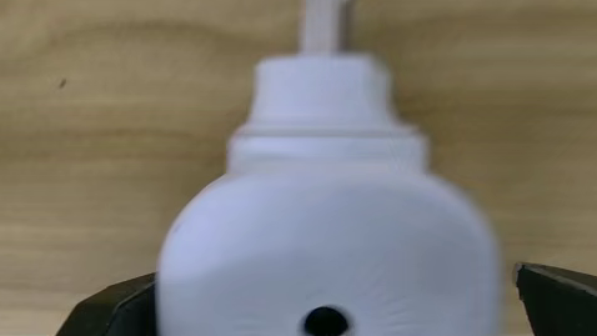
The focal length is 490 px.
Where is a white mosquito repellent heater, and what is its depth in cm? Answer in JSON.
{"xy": [329, 327], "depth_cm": 8.1}
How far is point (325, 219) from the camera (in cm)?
7.5
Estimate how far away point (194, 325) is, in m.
0.08
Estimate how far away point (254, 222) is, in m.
0.08
